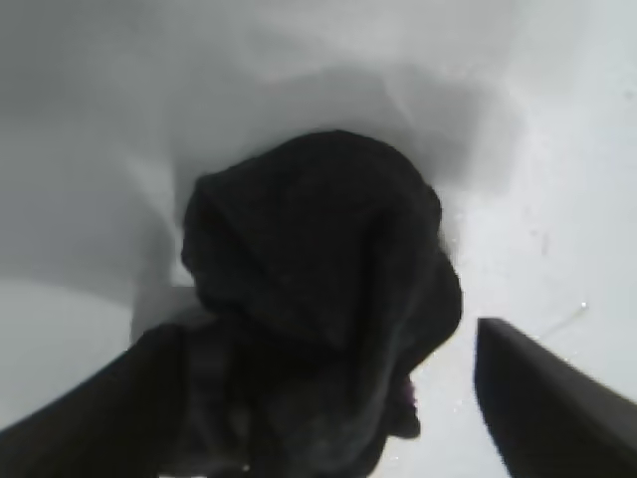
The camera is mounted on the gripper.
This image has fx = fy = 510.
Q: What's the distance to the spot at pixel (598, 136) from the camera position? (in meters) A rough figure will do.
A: 0.15 meters
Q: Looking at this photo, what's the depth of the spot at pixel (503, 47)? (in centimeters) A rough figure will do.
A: 14 centimeters
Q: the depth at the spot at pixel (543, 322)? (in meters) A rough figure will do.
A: 0.18 meters
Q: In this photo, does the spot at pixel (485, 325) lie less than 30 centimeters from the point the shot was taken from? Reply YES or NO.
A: YES
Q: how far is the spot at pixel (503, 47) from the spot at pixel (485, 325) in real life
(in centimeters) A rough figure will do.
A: 8 centimeters
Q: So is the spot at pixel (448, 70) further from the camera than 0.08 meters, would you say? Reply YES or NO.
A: YES
